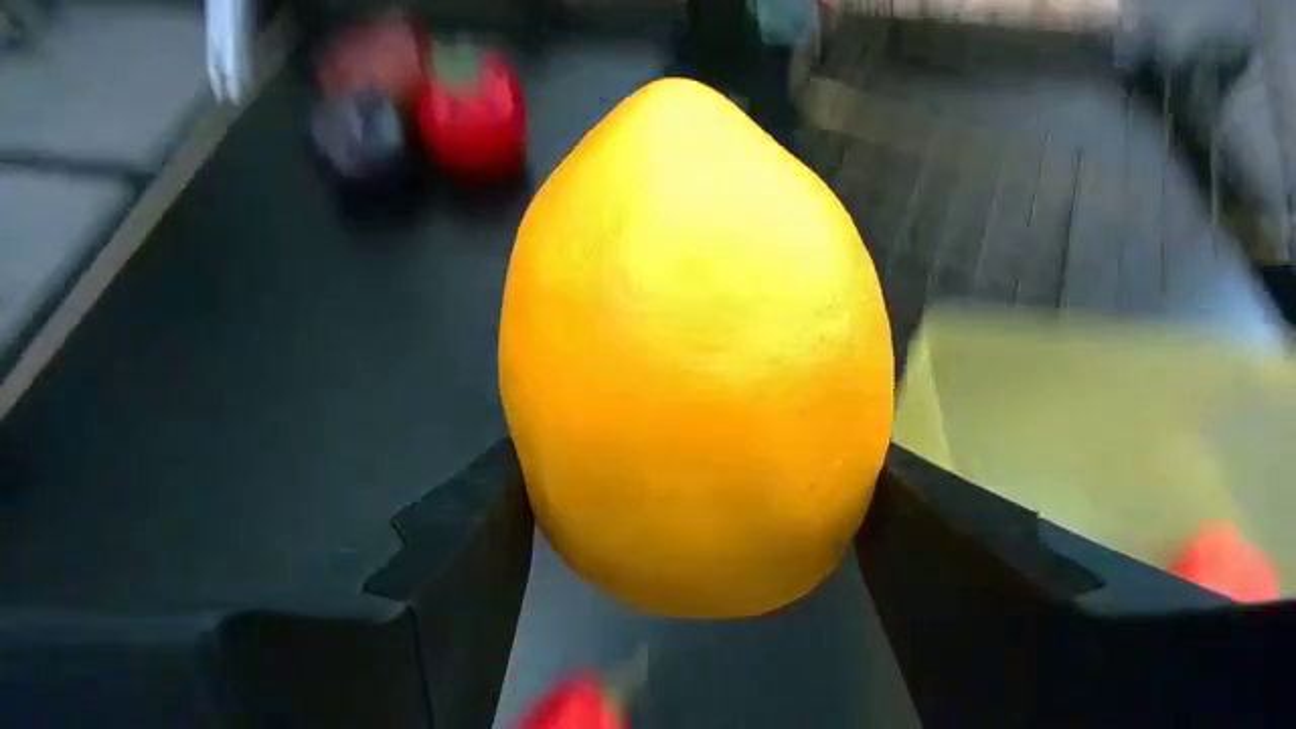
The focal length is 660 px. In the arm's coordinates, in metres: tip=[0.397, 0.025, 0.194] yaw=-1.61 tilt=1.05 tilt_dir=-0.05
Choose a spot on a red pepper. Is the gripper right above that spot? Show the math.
Red pepper: pixel (470, 110)
Where the gripper would land: (709, 470)
Gap right in the image ≈ -0.114 m
Gap up in the image ≈ 0.312 m
Image right, in the arm's axes = (cos(yaw), sin(yaw)) = (cos(-1.61), sin(-1.61)) = (-0.039, -0.999)
Image up, in the arm's axes = (-sin(yaw), cos(yaw)) = (0.999, -0.039)
Move = gap right × image right + gap up × image up = -0.114 × (-0.039, -0.999) + 0.312 × (0.999, -0.039) = (0.316, 0.102) m
Target = tip + move = (0.397, 0.025) + (0.316, 0.102) = (0.713, 0.127) m
Length of the move = √(0.316² + 0.102²) = 0.332 m
Lined up (within 0.02 m)? 0.332 ≥ 0.02, so no
